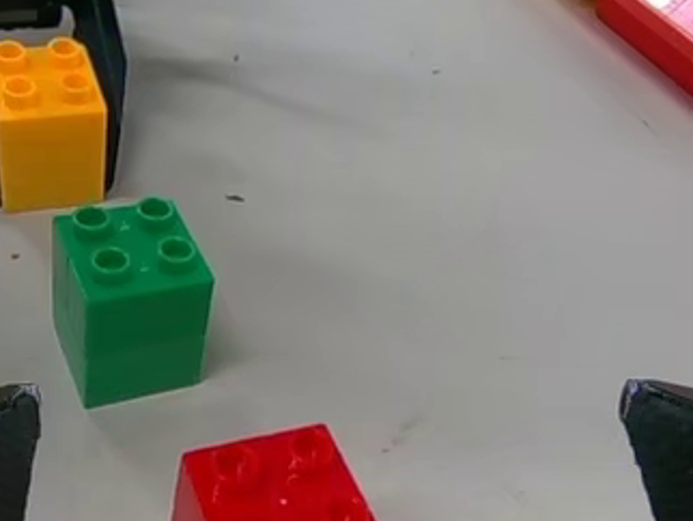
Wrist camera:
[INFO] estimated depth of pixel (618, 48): 44.4 centimetres
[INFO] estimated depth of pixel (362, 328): 24.4 centimetres
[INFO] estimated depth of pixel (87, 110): 23.2 centimetres
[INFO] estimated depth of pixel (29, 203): 24.4 centimetres
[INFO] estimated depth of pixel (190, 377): 21.0 centimetres
